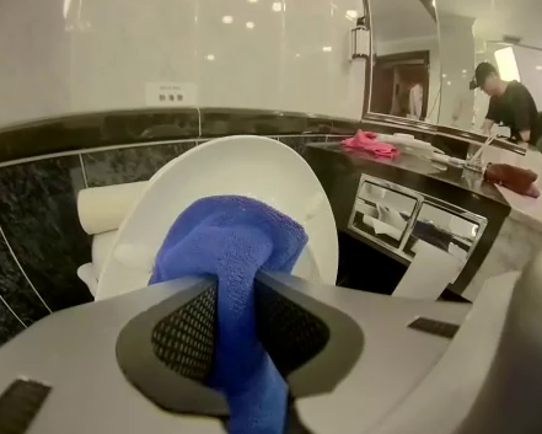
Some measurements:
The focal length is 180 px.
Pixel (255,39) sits 12.1 in from the camera.
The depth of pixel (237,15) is 10.0 in.
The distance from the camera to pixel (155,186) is 6.5 in.
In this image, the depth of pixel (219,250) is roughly 4.0 in.
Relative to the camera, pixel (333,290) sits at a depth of 3.3 in.
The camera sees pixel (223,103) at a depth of 13.4 in.
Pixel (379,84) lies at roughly 25.4 in from the camera.
